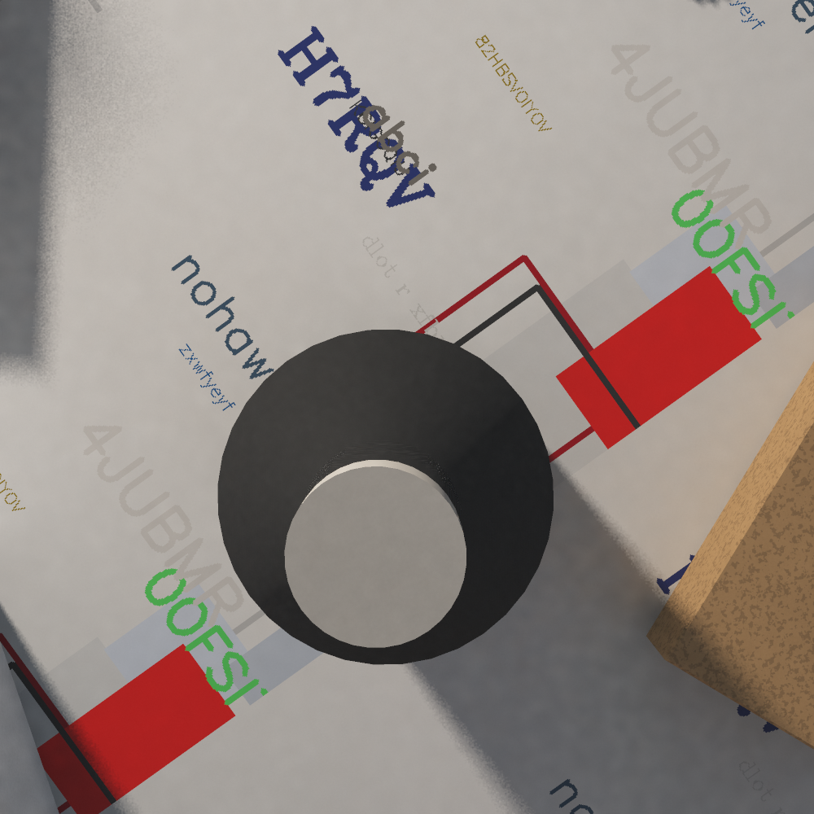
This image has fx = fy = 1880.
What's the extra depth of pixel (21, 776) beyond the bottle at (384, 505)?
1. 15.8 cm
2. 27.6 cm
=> 2
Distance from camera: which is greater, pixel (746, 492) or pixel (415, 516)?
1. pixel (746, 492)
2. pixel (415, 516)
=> 1
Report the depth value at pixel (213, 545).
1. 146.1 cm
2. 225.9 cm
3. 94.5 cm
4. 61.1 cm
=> 4
